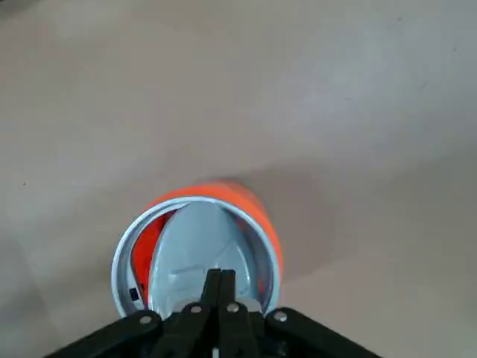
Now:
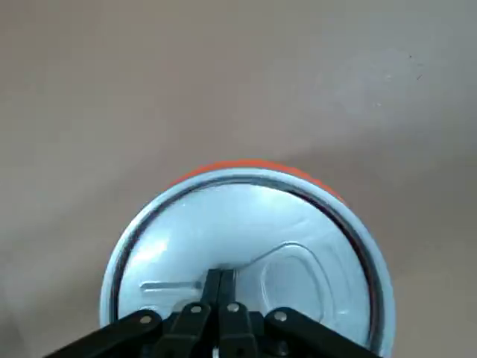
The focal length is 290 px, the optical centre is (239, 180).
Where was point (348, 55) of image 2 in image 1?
[299, 95]
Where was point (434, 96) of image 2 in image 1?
[362, 130]
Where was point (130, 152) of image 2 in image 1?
[128, 161]
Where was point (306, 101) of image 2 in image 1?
[265, 128]
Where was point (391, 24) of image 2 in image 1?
[333, 73]
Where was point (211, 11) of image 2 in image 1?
[195, 54]
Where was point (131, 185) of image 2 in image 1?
[129, 187]
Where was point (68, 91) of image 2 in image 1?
[81, 111]
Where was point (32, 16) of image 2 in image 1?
[54, 50]
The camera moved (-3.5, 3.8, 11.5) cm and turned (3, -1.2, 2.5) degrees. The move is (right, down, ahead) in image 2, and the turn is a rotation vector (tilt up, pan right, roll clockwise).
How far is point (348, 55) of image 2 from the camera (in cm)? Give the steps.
Same point in image 1: (299, 95)
Lens distortion: small
Without the rotation = (299, 95) rotated by (-3, 1.2, -2.5) degrees = (301, 108)
Shift in y = 108 - 55 = 53 px
Pixels from centre = 108 - 180 = -72 px
Depth = (focal length * move down - pixels from centre * move ahead) / shift = (290 * 3.8 - (-72) * 11.5) / 53 = (1102 - (-828)) / 53 = 1930 / 53 = 36.4 cm
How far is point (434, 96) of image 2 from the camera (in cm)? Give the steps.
Same point in image 1: (362, 130)
Lens distortion: small
Without the rotation = (362, 130) rotated by (-3, 1.2, -2.5) degrees = (366, 140)
Shift in x = 366 - 434 = -68 px
Pixels from centre = 366 - 239 = 127 px
Depth = (focal length * move right - pixels from centre * move ahead) / shift = (290 * (-3.5) - 127 * 11.5) / (-68) = (-1015 - 1460.5) / (-68) = -2475.5 / (-68) = 36.4 cm
